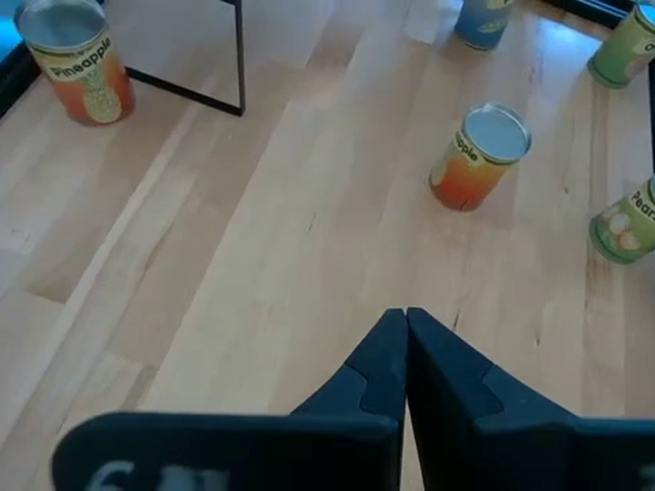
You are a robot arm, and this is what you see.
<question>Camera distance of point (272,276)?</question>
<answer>16.5 in</answer>
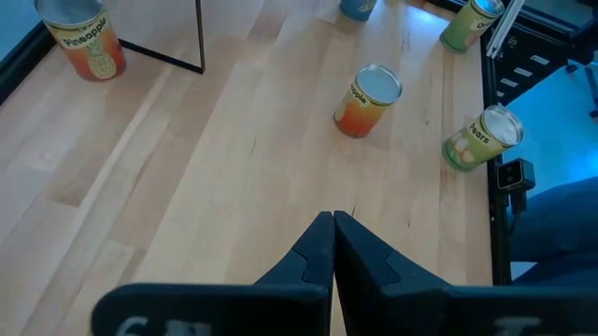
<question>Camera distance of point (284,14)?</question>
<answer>22.2 in</answer>
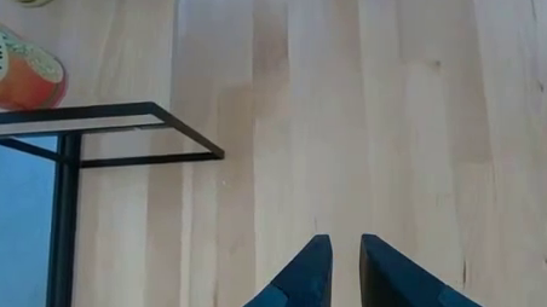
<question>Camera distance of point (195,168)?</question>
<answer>20.1 in</answer>
